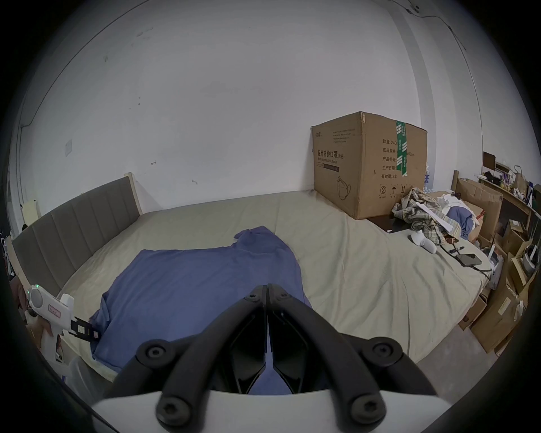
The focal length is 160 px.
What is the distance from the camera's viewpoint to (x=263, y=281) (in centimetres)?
40.9

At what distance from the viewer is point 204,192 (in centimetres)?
116.3

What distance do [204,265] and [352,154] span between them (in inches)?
30.28

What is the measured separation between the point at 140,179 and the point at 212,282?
123.1cm

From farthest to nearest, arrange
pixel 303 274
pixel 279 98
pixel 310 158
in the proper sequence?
pixel 310 158
pixel 279 98
pixel 303 274

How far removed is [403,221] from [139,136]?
186.4 centimetres

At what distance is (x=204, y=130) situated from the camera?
0.980 metres

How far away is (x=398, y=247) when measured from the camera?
1.512 ft

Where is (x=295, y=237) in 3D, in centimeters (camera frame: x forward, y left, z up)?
(60.3, -9.4, -7.9)

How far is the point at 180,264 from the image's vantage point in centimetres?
49.0

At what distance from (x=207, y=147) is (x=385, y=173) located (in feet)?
3.686

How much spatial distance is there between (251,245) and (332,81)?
131.2cm

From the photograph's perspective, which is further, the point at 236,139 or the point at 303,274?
the point at 236,139

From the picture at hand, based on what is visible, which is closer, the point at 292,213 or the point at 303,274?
the point at 303,274

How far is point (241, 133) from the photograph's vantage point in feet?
3.358

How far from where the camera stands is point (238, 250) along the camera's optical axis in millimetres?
550

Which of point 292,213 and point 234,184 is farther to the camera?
point 234,184

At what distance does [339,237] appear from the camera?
569 mm

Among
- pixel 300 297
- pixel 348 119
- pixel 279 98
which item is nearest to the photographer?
pixel 300 297

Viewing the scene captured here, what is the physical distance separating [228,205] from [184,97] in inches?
35.04

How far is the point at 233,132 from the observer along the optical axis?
1.014 metres

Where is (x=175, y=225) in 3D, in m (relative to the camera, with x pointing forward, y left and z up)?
(0.804, 0.537, -0.048)

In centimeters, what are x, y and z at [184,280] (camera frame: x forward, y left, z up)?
(41.7, 26.3, -19.3)
